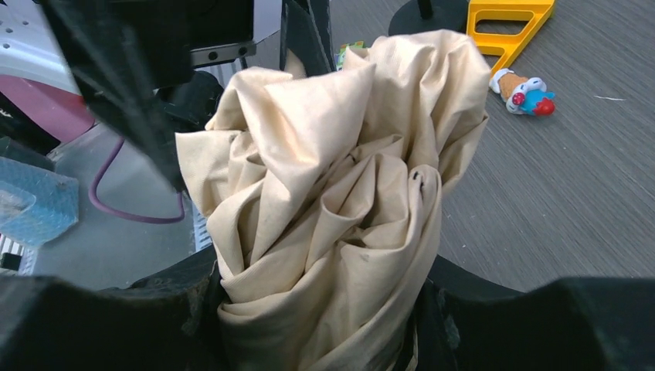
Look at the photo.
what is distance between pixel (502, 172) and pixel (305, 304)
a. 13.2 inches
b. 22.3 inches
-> a. 13.2 inches
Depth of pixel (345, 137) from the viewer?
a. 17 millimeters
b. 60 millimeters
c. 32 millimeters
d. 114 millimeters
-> b. 60 millimeters
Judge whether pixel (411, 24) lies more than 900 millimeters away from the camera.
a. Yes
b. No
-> b. No
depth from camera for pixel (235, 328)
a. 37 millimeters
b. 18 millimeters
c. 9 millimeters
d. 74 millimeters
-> d. 74 millimeters
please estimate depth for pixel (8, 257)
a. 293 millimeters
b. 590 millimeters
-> b. 590 millimeters
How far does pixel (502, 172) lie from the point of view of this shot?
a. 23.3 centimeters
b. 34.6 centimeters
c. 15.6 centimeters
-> b. 34.6 centimeters
